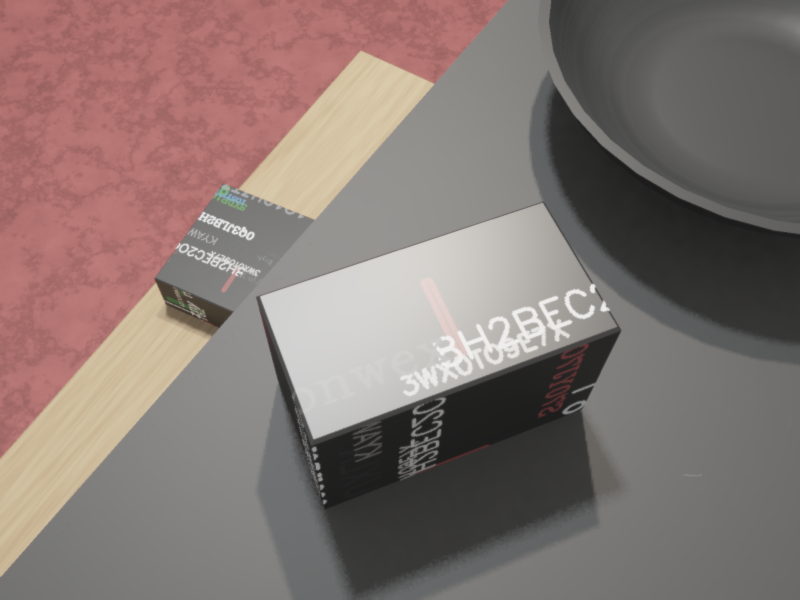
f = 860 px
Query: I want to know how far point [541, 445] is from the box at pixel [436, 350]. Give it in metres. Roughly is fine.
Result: 0.05 meters
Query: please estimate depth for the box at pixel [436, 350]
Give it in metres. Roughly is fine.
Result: 0.17 meters
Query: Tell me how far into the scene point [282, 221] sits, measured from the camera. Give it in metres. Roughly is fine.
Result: 0.61 meters
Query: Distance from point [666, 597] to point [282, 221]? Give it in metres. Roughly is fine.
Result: 0.46 meters
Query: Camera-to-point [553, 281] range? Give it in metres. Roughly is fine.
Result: 0.18 meters
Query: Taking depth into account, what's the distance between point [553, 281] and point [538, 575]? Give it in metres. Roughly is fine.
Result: 0.07 meters
